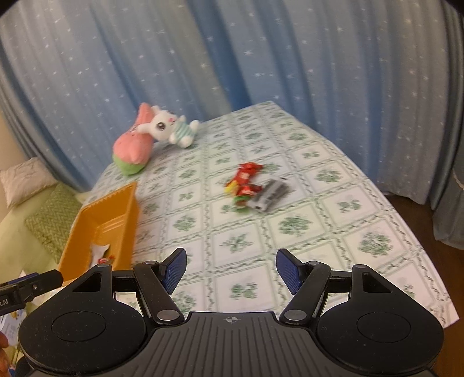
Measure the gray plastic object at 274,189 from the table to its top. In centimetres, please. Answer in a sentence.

The gray plastic object at 274,189 stands 2.0 cm high.

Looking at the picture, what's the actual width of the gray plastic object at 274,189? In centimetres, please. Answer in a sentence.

To fit around the gray plastic object at 274,189, the fingers should spread 3.5 cm.

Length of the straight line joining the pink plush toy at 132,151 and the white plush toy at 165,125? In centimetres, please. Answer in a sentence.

The direct distance between the pink plush toy at 132,151 and the white plush toy at 165,125 works out to 13.3 cm.

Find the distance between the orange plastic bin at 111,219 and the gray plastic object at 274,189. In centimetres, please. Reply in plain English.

Straight-line distance, the orange plastic bin at 111,219 to the gray plastic object at 274,189: 44.1 cm.

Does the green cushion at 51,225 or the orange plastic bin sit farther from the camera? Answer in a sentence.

Of the green cushion at 51,225 and the orange plastic bin, the camera is farther from the green cushion.

